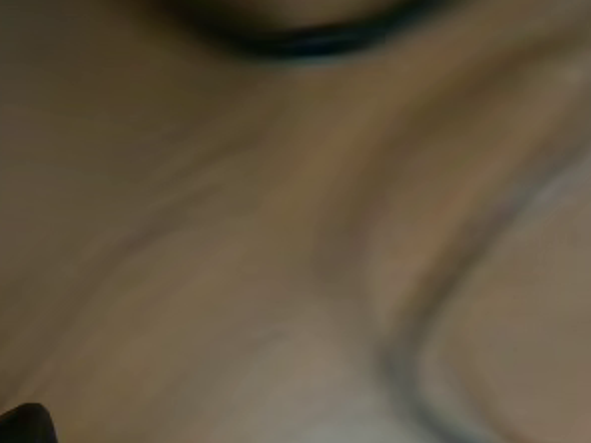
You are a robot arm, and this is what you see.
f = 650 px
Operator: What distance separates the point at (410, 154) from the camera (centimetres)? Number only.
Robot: 24.2
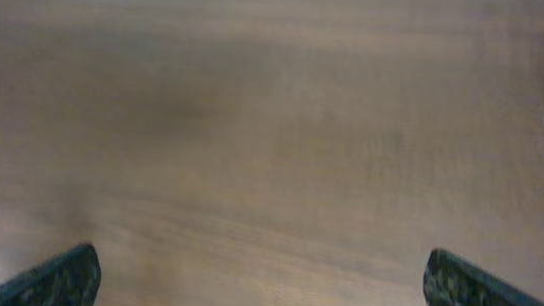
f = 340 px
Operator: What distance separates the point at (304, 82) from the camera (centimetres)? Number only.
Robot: 40.6
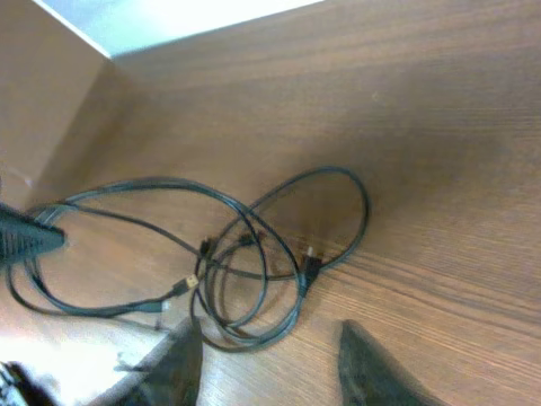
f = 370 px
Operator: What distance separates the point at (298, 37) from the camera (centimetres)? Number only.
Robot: 59.2
